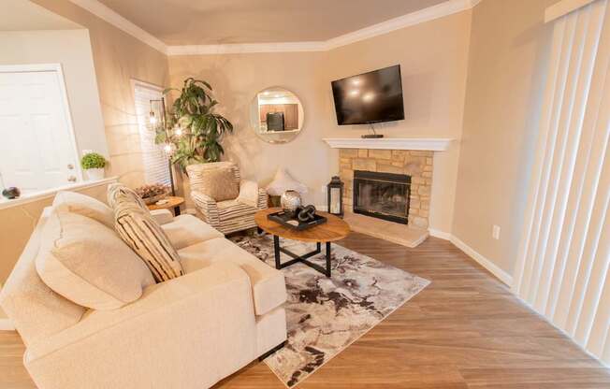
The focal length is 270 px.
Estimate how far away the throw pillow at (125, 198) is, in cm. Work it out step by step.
Edges: (107, 201), (144, 202)
Physical span ≈ 26.5 cm
Apparent span = √((144 - 107)² + (202 - 201)²) = 37 px
Distance = focal length × physical span / apparent span = 270 × 26.5 / 37 = 193.4 cm
